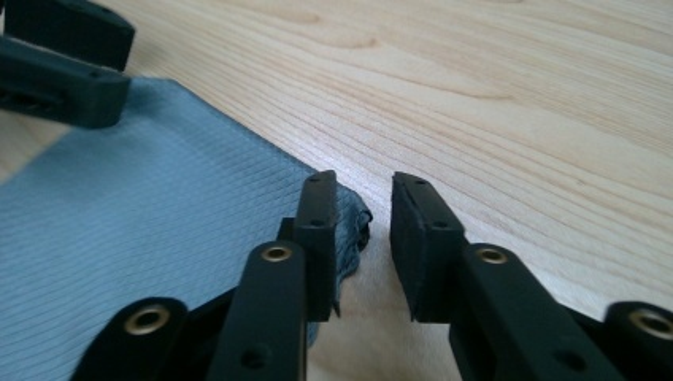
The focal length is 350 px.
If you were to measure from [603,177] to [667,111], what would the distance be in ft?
0.141

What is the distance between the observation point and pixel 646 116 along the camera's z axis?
133mm

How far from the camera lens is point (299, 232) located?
7.1cm

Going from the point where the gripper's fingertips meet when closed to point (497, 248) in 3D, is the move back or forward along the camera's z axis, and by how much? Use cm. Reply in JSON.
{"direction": "back", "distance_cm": 4.4}

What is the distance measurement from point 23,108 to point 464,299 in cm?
14.5

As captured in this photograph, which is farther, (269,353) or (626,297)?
(626,297)

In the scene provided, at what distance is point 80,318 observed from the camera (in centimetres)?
9.6

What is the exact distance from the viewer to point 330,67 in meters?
0.156

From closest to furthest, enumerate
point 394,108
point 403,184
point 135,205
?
point 403,184 < point 135,205 < point 394,108

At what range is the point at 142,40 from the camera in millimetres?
174

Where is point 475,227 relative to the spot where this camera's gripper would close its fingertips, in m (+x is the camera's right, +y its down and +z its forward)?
(0.038, 0.006, 0.004)

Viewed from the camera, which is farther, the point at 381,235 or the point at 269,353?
the point at 381,235

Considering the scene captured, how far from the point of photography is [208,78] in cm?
15.8

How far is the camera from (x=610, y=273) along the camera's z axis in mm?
107

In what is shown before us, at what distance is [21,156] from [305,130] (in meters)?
0.122

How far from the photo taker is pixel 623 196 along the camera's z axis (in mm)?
119

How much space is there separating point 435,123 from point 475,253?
0.266 feet

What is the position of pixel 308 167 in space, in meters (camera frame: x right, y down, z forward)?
(-0.010, -0.008, 0.125)

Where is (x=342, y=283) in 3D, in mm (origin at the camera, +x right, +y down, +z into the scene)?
(2, 30, 111)

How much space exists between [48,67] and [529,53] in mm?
183

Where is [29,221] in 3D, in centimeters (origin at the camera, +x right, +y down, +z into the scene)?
(-10.9, 1.1, 12.2)

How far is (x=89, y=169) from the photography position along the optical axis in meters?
0.133

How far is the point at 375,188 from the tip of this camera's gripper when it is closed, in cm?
1.7

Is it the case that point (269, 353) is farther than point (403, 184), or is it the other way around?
point (403, 184)

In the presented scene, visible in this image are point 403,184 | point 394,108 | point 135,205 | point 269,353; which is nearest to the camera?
point 269,353

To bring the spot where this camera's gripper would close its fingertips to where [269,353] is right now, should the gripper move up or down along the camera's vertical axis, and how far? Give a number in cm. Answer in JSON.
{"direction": "down", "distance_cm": 1.6}

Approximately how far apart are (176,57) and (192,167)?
75 millimetres
